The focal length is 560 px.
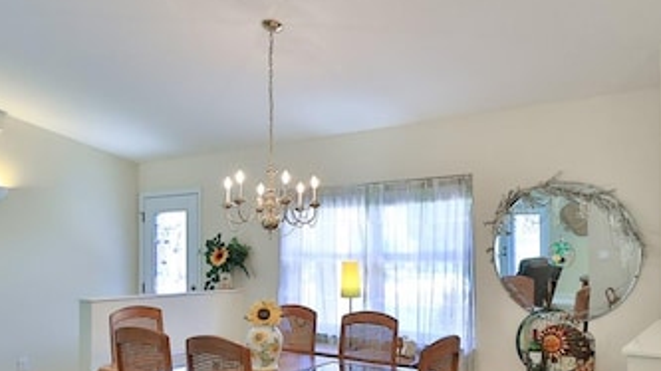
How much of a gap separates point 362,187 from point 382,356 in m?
1.49

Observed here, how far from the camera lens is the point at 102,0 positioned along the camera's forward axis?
10.3 ft

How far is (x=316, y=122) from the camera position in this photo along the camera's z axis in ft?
14.7

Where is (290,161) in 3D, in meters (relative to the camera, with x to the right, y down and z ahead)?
(-0.34, -0.19, 5.00)

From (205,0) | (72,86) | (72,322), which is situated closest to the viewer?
(205,0)

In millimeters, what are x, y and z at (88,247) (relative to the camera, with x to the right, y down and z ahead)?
(-2513, 659, 5855)

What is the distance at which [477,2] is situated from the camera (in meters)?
2.72

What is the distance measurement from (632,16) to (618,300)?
1.59 meters

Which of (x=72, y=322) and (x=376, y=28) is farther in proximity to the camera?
(x=72, y=322)

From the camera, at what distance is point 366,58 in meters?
3.36

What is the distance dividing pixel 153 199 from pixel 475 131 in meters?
3.74

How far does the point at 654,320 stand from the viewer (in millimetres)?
3137

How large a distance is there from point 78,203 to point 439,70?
4.10 m

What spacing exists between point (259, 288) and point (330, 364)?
209 centimetres

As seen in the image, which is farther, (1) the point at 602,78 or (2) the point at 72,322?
(2) the point at 72,322

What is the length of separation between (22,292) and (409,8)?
448cm

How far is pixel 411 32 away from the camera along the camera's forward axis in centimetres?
303

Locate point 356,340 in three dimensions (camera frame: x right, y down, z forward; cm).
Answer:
(17, 99, 349)

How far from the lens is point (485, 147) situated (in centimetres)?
388

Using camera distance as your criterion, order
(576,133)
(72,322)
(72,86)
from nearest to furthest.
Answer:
1. (576,133)
2. (72,86)
3. (72,322)

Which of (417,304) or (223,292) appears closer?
(417,304)

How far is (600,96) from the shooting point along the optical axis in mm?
3453

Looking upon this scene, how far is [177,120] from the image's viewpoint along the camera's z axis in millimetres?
4816
